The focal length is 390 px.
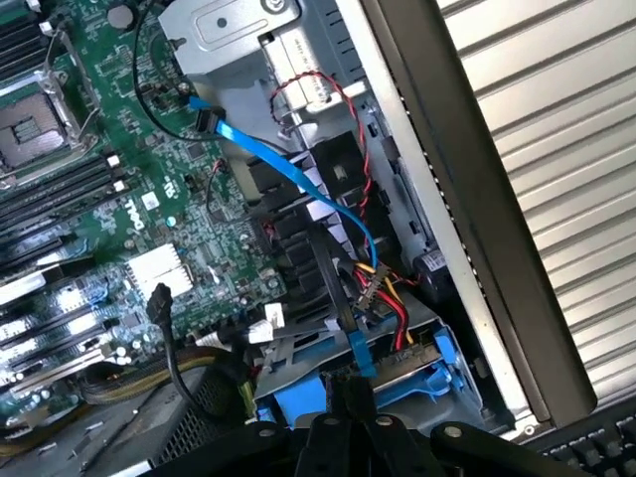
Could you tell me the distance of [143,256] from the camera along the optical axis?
1.085ft

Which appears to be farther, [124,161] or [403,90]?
[124,161]

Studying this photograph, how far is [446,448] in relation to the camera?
3.74 inches

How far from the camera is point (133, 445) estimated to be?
0.738ft

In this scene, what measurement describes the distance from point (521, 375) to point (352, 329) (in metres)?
0.09

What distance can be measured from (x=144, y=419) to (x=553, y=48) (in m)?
0.46

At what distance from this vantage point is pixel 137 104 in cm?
32.8

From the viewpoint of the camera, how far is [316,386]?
8.26 inches

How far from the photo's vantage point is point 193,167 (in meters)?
0.33

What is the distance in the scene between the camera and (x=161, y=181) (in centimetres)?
33.3

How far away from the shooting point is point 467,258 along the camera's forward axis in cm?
19.3

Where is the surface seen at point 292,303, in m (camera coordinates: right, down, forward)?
(-0.022, 0.053, 0.344)

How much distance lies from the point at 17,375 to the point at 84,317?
0.255 feet

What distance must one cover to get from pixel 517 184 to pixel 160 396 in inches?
14.10

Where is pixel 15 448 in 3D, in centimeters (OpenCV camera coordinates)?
(-22.8, 15.5, 29.2)

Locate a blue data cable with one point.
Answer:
[288, 165]

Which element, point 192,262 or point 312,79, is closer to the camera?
point 312,79

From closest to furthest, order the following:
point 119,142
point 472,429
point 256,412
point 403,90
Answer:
point 472,429 < point 403,90 < point 256,412 < point 119,142
